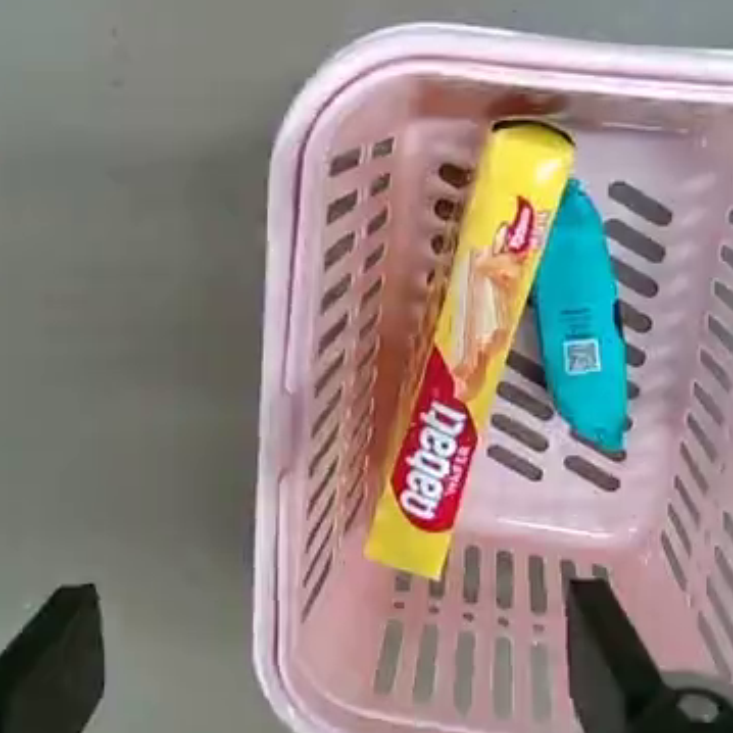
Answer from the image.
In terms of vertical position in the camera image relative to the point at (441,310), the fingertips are further down.
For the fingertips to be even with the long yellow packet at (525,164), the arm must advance 14.7 cm.
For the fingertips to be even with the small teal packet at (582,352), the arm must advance 20.4 cm.
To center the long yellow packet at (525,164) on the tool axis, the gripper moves 6.0 cm right and 9.2 cm up.
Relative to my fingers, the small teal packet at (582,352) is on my right.
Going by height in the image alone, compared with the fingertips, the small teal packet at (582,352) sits higher.
